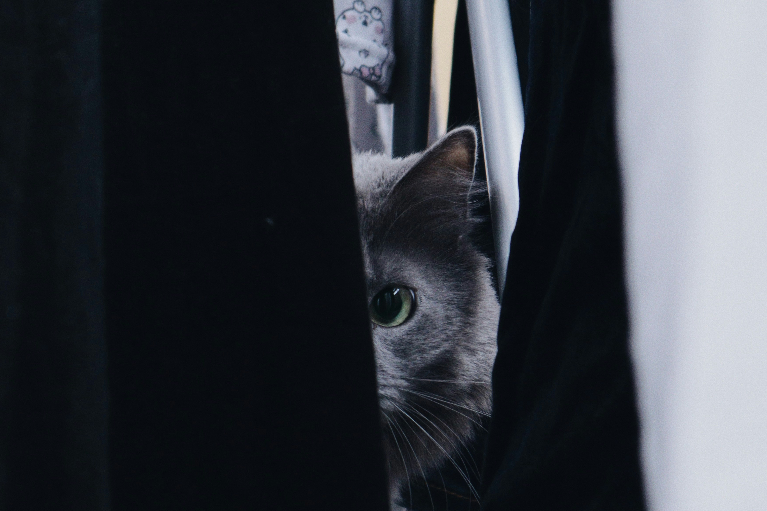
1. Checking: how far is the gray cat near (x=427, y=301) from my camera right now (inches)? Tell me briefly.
The gray cat near (x=427, y=301) sits 22.2 inches from the camera.
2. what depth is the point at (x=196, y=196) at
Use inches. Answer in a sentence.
The range from the camera to the point at (x=196, y=196) is 12.8 inches.
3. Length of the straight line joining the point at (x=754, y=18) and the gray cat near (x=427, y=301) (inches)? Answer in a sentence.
Measured in 3D, the distance from the point at (x=754, y=18) to the gray cat near (x=427, y=301) is 12.5 inches.
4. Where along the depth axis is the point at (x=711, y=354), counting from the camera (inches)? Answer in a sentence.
Looking through the camera, the point at (x=711, y=354) is about 10.1 inches away.
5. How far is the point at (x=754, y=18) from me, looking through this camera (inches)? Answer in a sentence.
The estimated depth of the point at (x=754, y=18) from the camera is 10.3 inches.
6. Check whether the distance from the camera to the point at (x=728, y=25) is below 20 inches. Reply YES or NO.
YES.
